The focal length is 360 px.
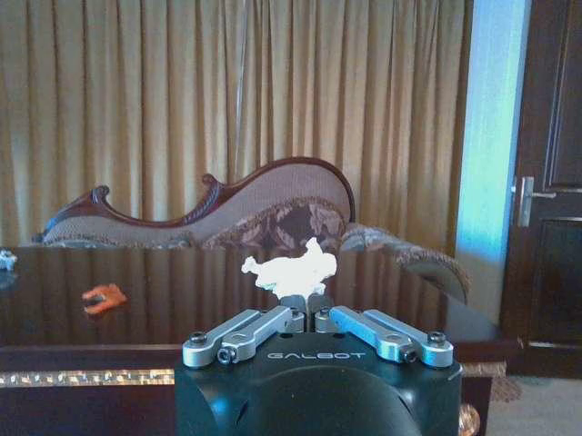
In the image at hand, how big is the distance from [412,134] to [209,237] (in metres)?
1.645

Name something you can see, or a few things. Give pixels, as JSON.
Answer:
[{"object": "white paper scrap", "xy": [289, 267]}]

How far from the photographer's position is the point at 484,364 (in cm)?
37.9

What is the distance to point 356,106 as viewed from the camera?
2459mm

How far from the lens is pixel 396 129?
8.331 feet

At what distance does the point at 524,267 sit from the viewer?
1.718 m

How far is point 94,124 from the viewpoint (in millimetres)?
2296

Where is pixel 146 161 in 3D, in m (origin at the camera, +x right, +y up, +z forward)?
(-0.937, 0.394, 2.366)

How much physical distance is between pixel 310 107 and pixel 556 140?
4.654 feet

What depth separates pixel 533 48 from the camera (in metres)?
1.619

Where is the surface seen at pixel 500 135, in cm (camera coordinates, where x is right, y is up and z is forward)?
(109.3, 43.2, 180.7)

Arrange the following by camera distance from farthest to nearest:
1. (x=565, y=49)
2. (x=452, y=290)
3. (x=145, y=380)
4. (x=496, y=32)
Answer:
(x=496, y=32)
(x=565, y=49)
(x=452, y=290)
(x=145, y=380)

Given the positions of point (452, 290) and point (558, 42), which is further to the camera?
point (558, 42)

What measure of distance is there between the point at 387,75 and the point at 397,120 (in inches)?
12.44

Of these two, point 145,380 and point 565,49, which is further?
point 565,49

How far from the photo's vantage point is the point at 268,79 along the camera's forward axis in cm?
240.3

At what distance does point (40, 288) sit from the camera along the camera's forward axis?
49.0 cm

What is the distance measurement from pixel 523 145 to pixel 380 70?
1160 mm
